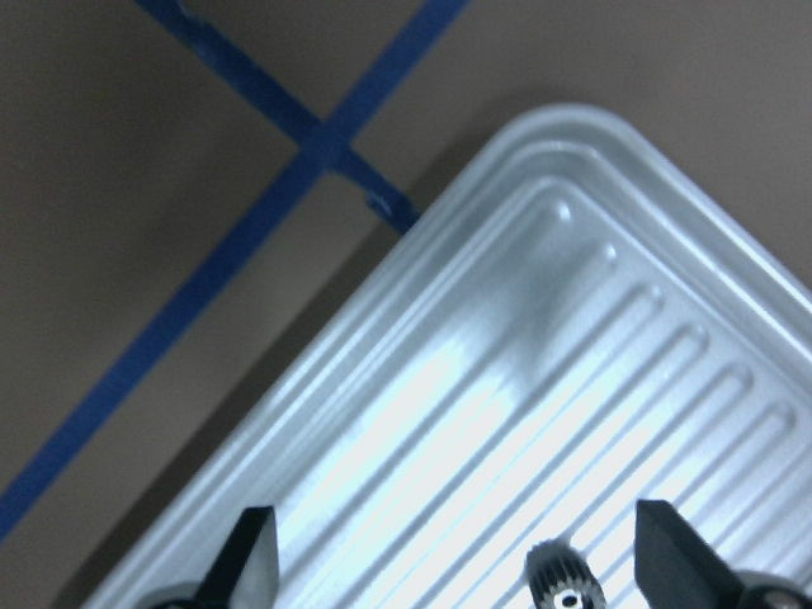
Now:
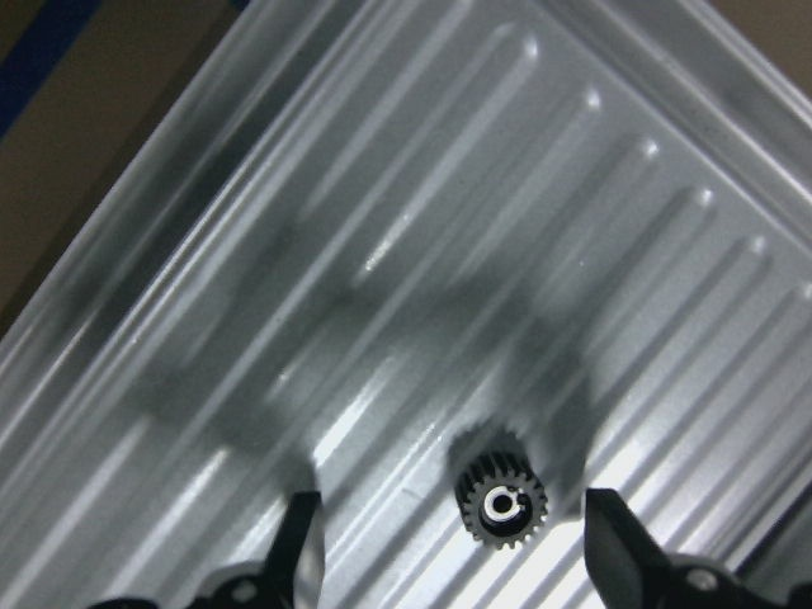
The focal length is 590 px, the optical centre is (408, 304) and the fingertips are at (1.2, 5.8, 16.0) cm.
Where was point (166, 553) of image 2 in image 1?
out of view
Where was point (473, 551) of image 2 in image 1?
out of view
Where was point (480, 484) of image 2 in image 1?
[554, 586]
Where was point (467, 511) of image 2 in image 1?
[543, 607]
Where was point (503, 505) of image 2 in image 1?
[569, 602]
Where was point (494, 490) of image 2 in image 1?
[564, 591]
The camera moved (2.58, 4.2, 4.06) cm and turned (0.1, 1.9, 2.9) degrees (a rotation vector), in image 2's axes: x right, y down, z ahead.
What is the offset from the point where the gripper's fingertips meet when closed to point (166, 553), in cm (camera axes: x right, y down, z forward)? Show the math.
In image 1: out of view, so can't triangulate
Depth ≈ 15.0 cm
Right of the camera = (x - centre x) * depth / focal length = (166 - 408) * 15.0 / 590 = -6.2 cm
Down from the camera = (y - centre y) * depth / focal length = (553 - 304) * 15.0 / 590 = 6.3 cm
Offset = (right, down, depth) - fingertips = (-6.2, 6.3, 15.0) - (1.2, 5.8, 16.0) = (-7.4, 0.5, -1.0) cm
Between the fingers? no
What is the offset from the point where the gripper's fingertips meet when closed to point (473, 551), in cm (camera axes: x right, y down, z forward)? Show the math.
In image 1: out of view, so can't triangulate
Depth ≈ 15.5 cm
Right of the camera = (x - centre x) * depth / focal length = (473 - 408) * 15.5 / 590 = 1.7 cm
Down from the camera = (y - centre y) * depth / focal length = (551 - 304) * 15.5 / 590 = 6.5 cm
Offset = (right, down, depth) - fingertips = (1.7, 6.5, 15.5) - (1.2, 5.8, 16.0) = (0.5, 0.7, -0.5) cm
Between the fingers? yes
